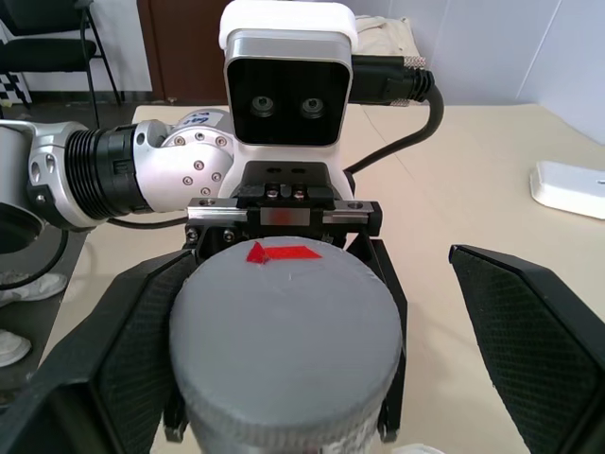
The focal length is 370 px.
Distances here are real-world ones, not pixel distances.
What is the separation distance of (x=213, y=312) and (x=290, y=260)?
0.070 feet

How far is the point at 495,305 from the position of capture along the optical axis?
8.1 cm

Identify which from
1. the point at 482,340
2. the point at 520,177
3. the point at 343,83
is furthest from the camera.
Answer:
the point at 520,177

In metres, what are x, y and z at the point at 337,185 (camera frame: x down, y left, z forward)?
(-0.017, -0.017, 0.162)

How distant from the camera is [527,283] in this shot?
0.233 feet

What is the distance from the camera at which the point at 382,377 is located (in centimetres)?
6.9

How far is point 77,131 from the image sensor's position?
0.755 ft

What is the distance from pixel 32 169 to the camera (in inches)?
8.56

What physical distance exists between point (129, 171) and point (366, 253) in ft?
0.496

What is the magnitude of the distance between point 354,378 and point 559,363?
34 mm

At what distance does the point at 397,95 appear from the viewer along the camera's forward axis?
0.467 feet

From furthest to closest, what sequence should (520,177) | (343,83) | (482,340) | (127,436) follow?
1. (520,177)
2. (343,83)
3. (482,340)
4. (127,436)

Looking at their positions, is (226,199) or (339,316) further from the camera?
(226,199)

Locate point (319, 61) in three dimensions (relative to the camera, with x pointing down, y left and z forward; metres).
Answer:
(-0.048, -0.006, 0.111)

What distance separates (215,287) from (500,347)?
0.203ft

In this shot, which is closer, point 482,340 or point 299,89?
point 482,340

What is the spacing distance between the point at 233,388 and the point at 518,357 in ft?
0.179

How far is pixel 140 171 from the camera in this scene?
0.216m

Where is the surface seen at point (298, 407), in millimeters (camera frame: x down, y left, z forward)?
(30, 0, 62)

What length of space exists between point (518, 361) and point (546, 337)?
0.035ft

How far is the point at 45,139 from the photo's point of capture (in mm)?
217

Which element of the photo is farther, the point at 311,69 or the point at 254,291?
the point at 311,69

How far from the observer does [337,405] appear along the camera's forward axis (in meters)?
0.064
